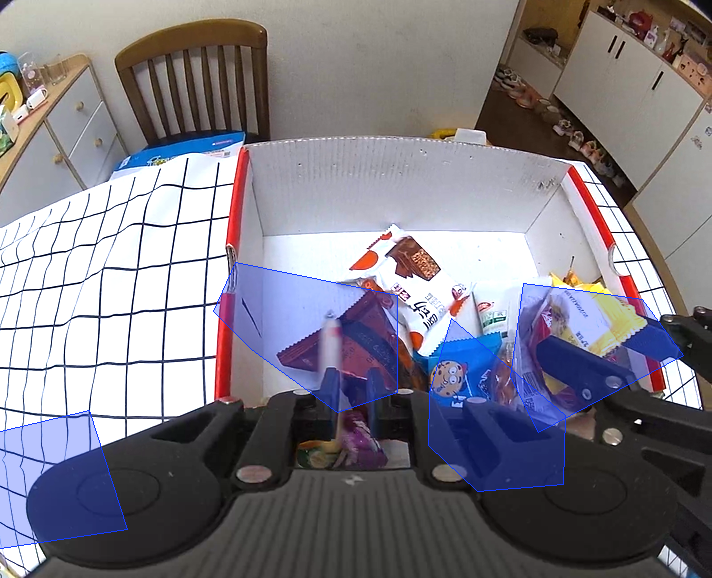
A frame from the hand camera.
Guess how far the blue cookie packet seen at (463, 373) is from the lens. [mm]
204 mm
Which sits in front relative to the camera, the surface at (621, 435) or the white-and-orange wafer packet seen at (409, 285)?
the surface at (621, 435)
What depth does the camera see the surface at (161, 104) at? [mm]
730 mm
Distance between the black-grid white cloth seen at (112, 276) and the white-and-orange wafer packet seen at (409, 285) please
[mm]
271 mm
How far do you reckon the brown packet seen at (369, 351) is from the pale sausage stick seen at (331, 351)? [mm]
24 mm
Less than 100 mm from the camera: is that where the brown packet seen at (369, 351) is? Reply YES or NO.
NO
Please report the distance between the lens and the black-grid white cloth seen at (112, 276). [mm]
255 mm
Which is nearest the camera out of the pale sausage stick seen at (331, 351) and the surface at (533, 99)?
the pale sausage stick seen at (331, 351)
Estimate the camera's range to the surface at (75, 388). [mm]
210 mm
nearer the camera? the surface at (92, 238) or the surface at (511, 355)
the surface at (511, 355)
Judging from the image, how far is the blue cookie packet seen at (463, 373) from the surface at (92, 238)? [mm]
383 mm
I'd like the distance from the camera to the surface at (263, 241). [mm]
289 mm
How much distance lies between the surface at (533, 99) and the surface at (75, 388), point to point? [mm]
2712 mm
